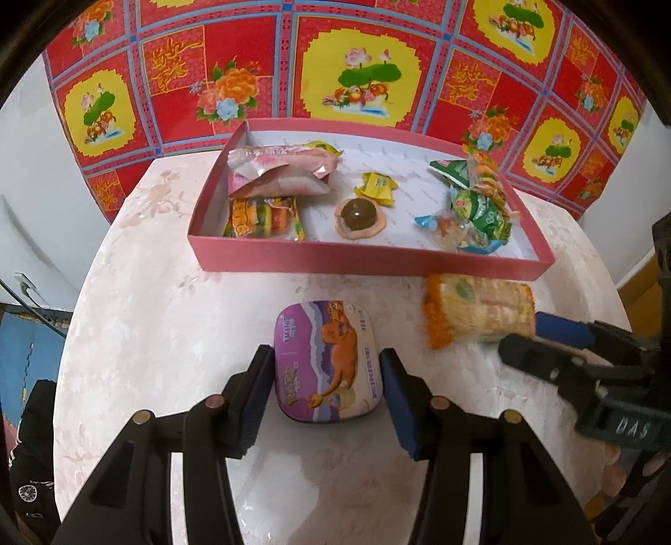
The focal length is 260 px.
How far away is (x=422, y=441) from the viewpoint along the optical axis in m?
0.064

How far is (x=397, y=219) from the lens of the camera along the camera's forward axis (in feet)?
0.631

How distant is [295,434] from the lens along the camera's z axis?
109 millimetres

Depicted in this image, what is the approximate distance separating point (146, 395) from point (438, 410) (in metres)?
0.140

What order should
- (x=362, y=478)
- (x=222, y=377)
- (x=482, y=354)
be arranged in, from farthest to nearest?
1. (x=482, y=354)
2. (x=222, y=377)
3. (x=362, y=478)

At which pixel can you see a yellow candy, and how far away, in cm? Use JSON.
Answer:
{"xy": [375, 188], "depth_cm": 18.6}

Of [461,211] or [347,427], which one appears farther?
[461,211]

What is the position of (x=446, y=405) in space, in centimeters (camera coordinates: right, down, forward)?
(4.1, 4.0, 7.3)

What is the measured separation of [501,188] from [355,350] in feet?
0.654

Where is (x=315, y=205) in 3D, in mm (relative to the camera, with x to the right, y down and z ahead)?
(-8, -62, 190)

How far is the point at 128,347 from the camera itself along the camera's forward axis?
0.117 m

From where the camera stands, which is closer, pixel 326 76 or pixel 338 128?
pixel 326 76

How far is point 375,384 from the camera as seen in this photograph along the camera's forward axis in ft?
0.349

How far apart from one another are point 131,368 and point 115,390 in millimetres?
19

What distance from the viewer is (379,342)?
0.139 m

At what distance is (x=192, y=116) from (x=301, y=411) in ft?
0.909

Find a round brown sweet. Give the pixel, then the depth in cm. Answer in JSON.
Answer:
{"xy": [360, 215], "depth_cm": 17.4}

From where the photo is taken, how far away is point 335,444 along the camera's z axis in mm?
108

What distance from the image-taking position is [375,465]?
0.103 m
